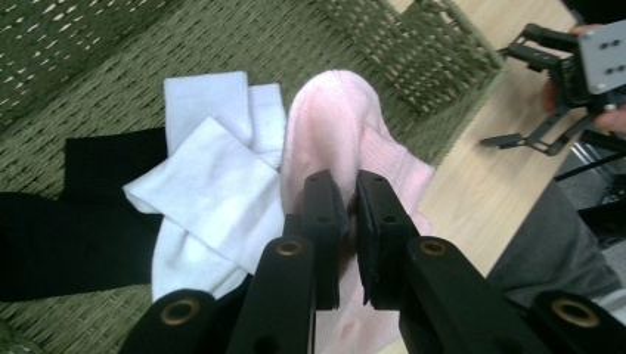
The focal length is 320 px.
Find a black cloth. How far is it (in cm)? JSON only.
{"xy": [78, 239], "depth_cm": 23.5}
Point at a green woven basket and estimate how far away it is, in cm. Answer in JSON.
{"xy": [92, 52], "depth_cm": 26.1}
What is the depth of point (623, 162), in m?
1.36
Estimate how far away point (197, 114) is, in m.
0.27
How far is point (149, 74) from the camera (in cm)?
27.5
